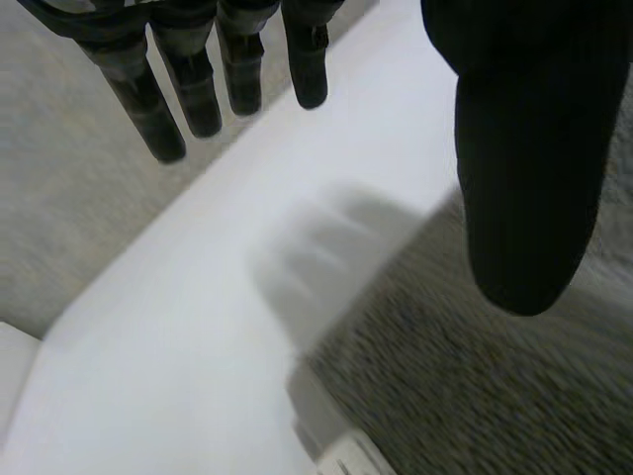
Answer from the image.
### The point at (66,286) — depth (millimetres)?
About 530 mm

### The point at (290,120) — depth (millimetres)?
About 479 mm

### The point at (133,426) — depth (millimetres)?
About 287 mm

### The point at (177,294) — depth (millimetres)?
About 377 mm

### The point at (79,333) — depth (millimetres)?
About 455 mm

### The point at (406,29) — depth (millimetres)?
About 438 mm

